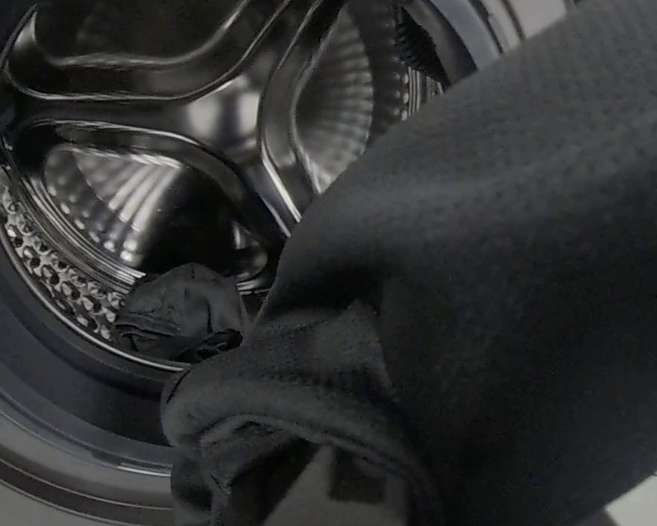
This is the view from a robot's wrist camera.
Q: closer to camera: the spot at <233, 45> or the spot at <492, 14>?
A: spot at <492, 14>
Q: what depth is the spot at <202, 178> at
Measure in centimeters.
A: 45.3
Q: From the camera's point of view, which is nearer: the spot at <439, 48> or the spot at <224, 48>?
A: spot at <439, 48>
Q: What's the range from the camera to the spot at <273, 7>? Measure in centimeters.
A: 36.6
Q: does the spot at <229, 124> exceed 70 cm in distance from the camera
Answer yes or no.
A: no
